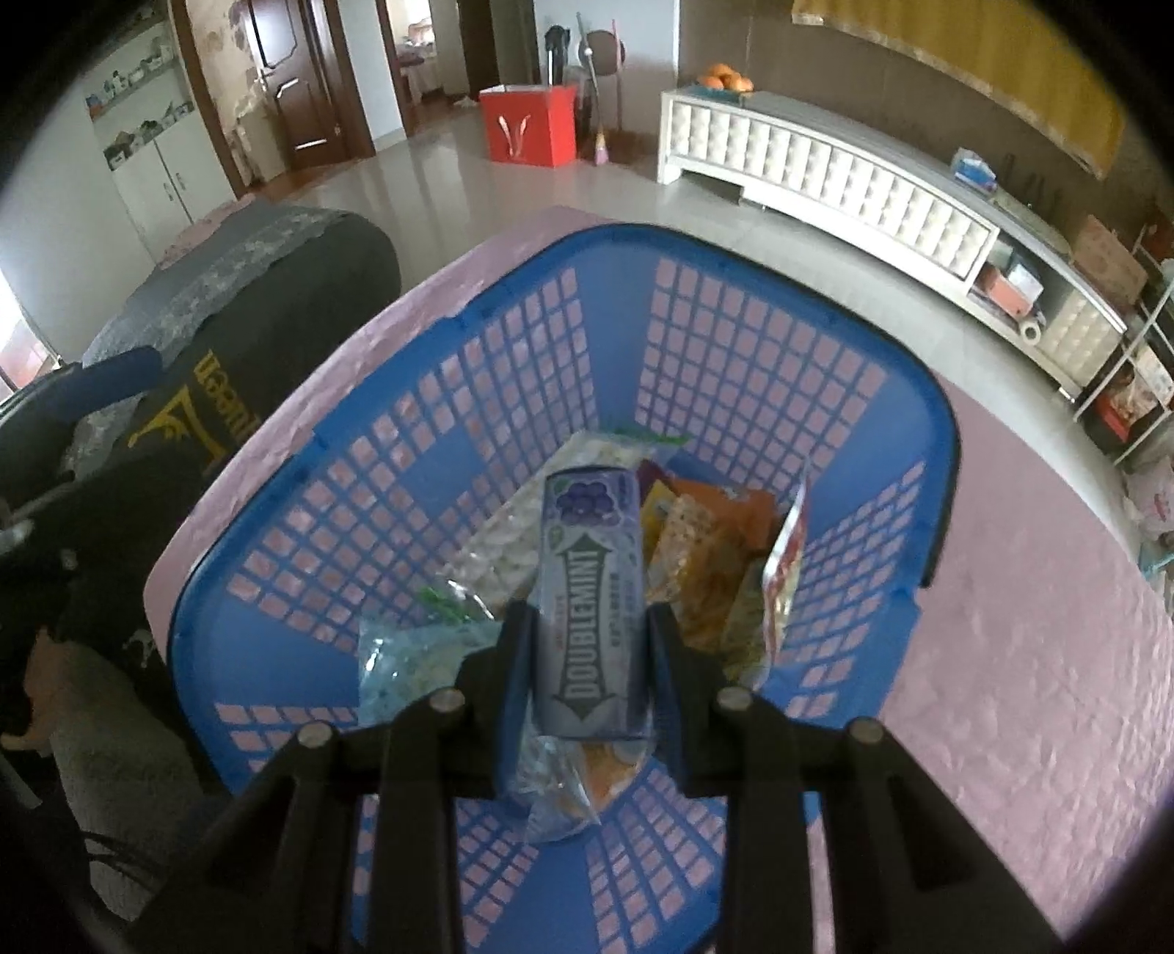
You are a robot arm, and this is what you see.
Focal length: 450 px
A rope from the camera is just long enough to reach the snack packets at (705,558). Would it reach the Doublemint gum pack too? yes
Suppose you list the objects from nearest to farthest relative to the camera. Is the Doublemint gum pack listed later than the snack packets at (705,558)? no
